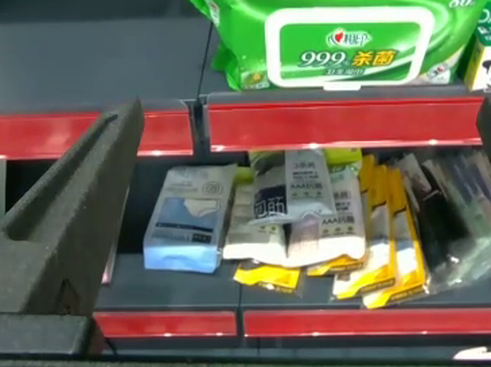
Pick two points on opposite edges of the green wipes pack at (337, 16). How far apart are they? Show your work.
Physical span ~ 20.0 cm
Opposite edges: (216, 26), (484, 6)
Span in the image = sqrt((484 - 216)**2 + (26 - 6)**2) = 269 px
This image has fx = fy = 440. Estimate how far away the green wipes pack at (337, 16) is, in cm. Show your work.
Distance from the camera = focal length * physical span / span in the image = 440 * 20.0 / 269 = 32.7 cm
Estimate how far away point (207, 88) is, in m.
0.387
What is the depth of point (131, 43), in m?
0.446
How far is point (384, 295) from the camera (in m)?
0.706
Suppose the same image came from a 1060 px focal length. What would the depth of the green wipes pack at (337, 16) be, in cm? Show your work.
Distance from the camera = focal length * physical span / span in the image = 1060 * 20.0 / 269 = 78.8 cm
